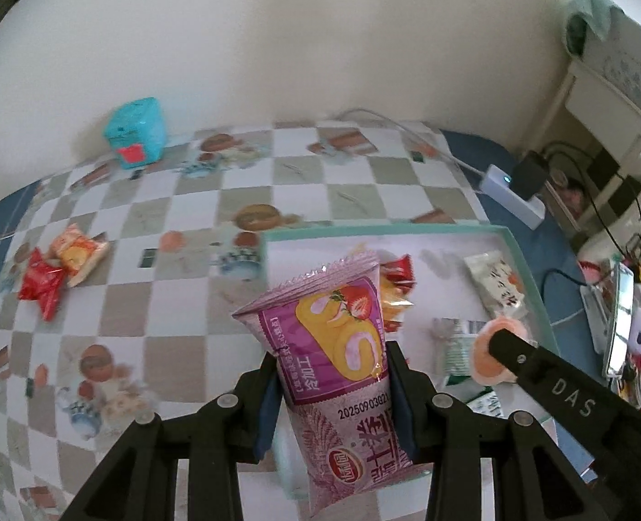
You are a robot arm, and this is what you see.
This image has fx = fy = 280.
Query: If I drew a straight line from the teal box located at (x=136, y=132) to the purple cake-roll packet located at (x=332, y=356), how long would it be?
1: 79.7 inches
2: 15.3 inches
3: 45.9 inches
4: 26.5 inches
Result: 2
Query: between the teal box located at (x=136, y=132) and the purple cake-roll packet located at (x=332, y=356) which is further from camera
1: the teal box
2: the purple cake-roll packet
Result: 1
Query: Find the depth of the teal-rimmed tray located at (x=377, y=233).
1: 10.9 inches
2: 27.5 inches
3: 17.3 inches
4: 6.9 inches
Result: 1
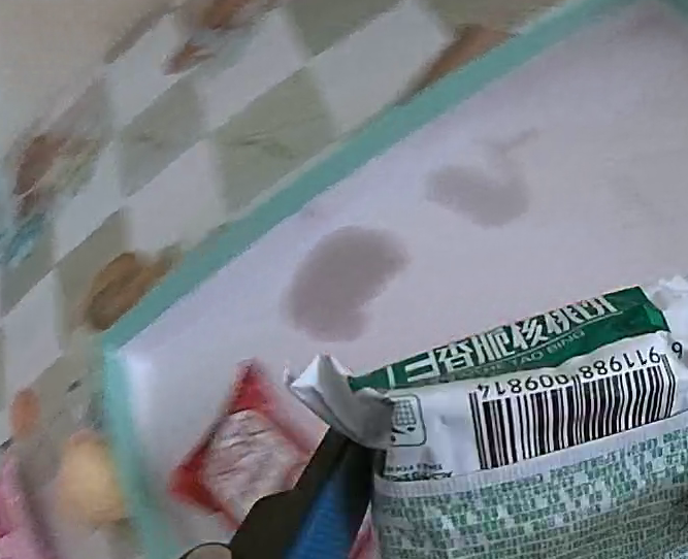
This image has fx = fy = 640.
Query: If I drew a straight line from point (x=156, y=86) to point (x=643, y=337), how long would it be?
1: 5.5 inches
2: 8.8 inches
3: 3.4 inches
4: 14.0 inches
Result: 4
Query: between the green-white foil packet located at (x=535, y=469) and point (x=392, y=142) which is further from camera
1: point (x=392, y=142)
2: the green-white foil packet located at (x=535, y=469)
Result: 1
Query: Find the depth of point (x=649, y=351).
1: 10.6 inches
2: 5.0 inches
3: 3.4 inches
4: 7.3 inches
Result: 3
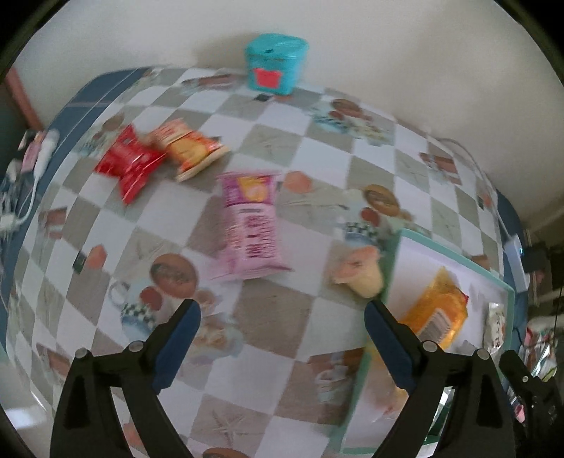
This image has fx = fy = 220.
Query: If I drew a straight line from the checkered tablecloth located at (x=282, y=316) to the pink packet located at (x=250, y=225), how long would it be?
1: 5.7 inches
2: 3.3 inches
3: 9.8 inches
Result: 2
Query: between the checkered tablecloth located at (x=282, y=316) and point (x=380, y=131) which is further from camera
1: point (x=380, y=131)
2: the checkered tablecloth located at (x=282, y=316)
Result: 1
Query: Find the depth of the pink packet located at (x=250, y=225).
1: 4.5 inches
2: 6.6 inches
3: 3.1 inches
4: 2.2 inches
Result: 2
